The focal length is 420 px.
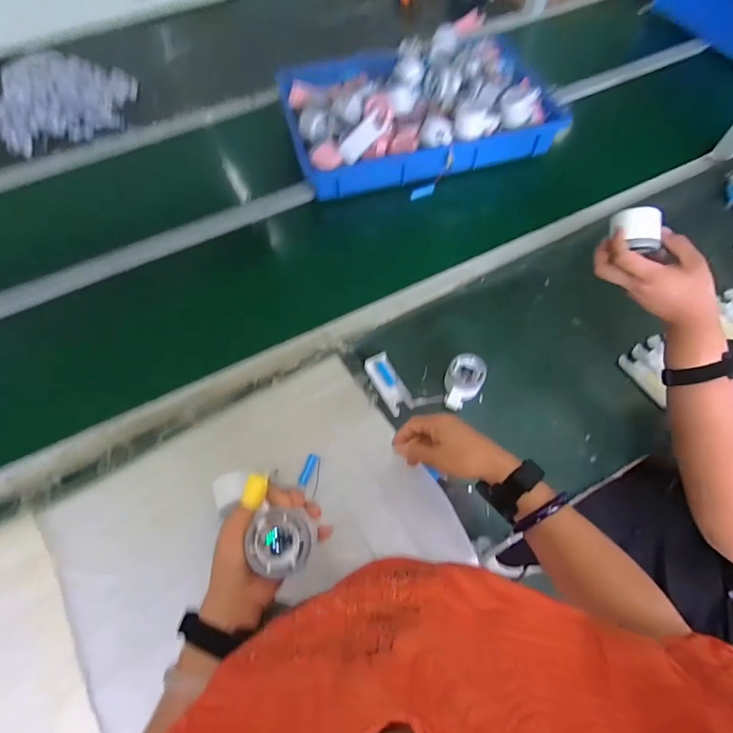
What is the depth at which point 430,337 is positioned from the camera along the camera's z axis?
2.463ft

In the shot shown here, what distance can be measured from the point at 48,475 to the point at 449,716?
66.7cm

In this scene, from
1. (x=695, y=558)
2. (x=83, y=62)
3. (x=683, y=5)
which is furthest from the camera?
(x=683, y=5)

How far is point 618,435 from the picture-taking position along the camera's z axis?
0.660m

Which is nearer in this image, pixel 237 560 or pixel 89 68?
pixel 237 560

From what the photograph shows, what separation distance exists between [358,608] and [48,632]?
494 mm

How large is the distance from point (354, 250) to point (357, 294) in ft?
0.299

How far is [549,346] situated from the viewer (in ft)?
2.464

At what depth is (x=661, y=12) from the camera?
1167 mm

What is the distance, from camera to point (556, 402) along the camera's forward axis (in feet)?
2.312

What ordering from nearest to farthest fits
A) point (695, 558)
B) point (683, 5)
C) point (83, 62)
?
point (695, 558) → point (83, 62) → point (683, 5)

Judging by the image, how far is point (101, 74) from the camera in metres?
1.035

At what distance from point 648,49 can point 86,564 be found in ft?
5.783

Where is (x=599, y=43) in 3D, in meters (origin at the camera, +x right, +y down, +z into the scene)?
(0.673, -0.933, 1.226)

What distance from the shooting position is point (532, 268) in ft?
2.633

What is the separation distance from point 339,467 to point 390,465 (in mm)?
78

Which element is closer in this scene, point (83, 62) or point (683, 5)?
point (83, 62)

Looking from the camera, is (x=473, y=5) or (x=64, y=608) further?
(x=473, y=5)

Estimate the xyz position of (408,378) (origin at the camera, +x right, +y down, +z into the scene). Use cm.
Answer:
(7.0, 2.0, 71.3)

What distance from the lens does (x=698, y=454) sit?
56.0 centimetres

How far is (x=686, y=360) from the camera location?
21.50 inches

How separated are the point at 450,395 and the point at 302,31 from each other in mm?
1270

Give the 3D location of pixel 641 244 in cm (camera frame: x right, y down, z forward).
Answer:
(36.6, -16.3, 56.6)
